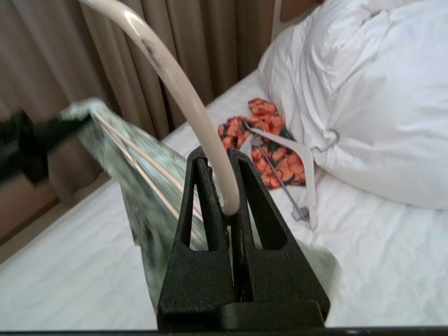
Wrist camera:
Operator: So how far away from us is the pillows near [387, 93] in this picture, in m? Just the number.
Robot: 0.843
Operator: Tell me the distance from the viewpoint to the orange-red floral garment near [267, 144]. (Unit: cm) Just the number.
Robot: 109.6
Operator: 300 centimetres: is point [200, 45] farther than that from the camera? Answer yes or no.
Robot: no
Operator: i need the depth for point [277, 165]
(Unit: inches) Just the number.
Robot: 40.8
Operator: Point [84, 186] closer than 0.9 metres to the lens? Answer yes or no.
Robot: no
